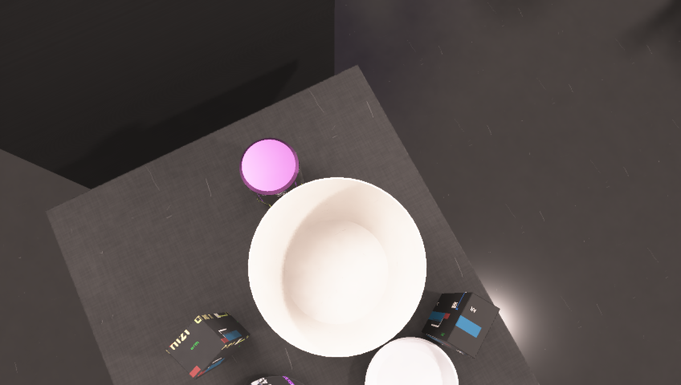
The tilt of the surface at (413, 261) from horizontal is 82°.
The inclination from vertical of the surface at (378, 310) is 13°.
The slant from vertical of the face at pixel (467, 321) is 90°.
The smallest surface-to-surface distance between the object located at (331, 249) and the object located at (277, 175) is 1.9 cm.
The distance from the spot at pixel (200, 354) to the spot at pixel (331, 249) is 23.4 cm.
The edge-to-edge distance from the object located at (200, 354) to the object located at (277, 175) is 15.3 cm.
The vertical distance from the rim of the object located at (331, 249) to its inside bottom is 14.3 cm.
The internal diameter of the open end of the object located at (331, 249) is 19.3 cm.
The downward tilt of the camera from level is 77°.
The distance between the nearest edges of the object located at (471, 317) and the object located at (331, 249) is 4.4 cm.
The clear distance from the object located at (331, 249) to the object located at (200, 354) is 4.7 cm.
